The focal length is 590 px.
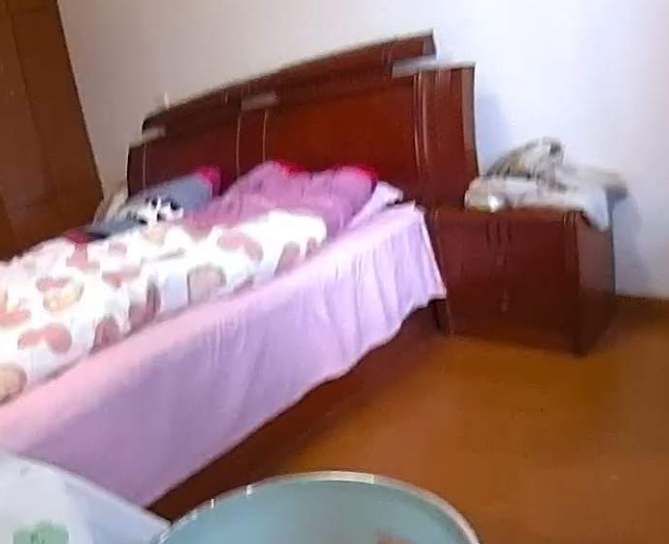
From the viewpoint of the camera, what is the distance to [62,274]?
5.189 ft

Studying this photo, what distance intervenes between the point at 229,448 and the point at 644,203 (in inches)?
62.94

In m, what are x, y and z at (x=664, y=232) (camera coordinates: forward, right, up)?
(1.878, 1.154, 0.197)

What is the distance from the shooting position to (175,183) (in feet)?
8.859

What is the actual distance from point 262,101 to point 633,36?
63.42 inches

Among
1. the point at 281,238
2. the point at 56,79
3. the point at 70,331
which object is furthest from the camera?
the point at 56,79

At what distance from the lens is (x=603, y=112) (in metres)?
1.893

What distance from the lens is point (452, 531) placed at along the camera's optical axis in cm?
33.2

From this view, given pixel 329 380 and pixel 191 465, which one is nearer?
pixel 191 465

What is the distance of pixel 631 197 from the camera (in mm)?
1919

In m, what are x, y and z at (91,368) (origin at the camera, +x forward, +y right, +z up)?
(1.182, -0.515, -0.189)

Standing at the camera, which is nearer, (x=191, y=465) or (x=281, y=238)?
(x=191, y=465)

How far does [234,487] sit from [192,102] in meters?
2.169

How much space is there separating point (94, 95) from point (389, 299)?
9.406 feet

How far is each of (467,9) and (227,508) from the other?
212.9 centimetres

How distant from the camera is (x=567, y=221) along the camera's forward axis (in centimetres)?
169.1

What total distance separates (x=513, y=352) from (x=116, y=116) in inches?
115.65

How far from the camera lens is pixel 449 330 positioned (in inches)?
82.93

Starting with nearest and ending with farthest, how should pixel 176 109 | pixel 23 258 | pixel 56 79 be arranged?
1. pixel 23 258
2. pixel 176 109
3. pixel 56 79

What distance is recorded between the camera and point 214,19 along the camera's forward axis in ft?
9.419

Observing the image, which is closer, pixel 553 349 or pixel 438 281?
pixel 553 349

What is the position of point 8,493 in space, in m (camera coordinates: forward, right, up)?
(0.416, -0.273, -0.172)

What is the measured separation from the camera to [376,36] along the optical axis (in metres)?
2.352
